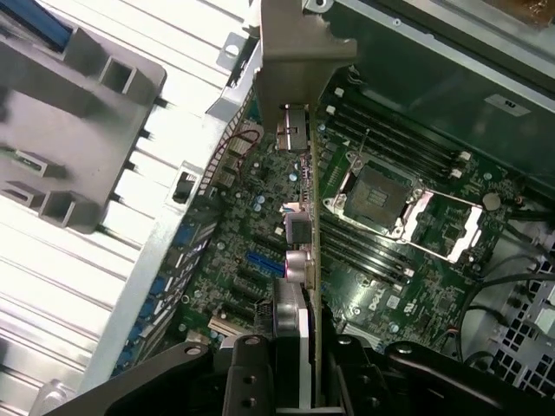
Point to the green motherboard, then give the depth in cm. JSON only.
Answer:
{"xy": [251, 225], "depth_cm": 37.0}

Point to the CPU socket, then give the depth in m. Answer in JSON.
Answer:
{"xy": [381, 195], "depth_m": 0.367}

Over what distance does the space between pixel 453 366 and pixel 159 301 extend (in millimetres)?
225

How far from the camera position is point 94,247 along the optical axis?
15.40 inches

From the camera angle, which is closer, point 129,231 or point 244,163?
point 244,163

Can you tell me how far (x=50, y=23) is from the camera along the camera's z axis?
1.018 ft

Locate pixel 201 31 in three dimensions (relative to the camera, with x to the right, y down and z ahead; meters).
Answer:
(-0.084, -0.201, 0.378)

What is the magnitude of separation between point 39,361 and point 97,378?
0.25 meters

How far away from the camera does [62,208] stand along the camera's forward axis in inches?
14.12

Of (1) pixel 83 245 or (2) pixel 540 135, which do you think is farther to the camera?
(1) pixel 83 245

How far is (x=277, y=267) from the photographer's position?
36.6 centimetres

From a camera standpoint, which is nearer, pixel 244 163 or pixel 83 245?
pixel 244 163

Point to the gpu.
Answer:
[300,251]

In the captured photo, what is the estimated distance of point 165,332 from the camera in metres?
0.36

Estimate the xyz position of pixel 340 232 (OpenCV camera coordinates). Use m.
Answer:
(0.069, 0.022, 0.370)

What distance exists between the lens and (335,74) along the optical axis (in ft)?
1.13

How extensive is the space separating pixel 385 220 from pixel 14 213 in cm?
42.0

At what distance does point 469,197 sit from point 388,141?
108 mm

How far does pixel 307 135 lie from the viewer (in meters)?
0.12

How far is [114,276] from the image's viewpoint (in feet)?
1.29
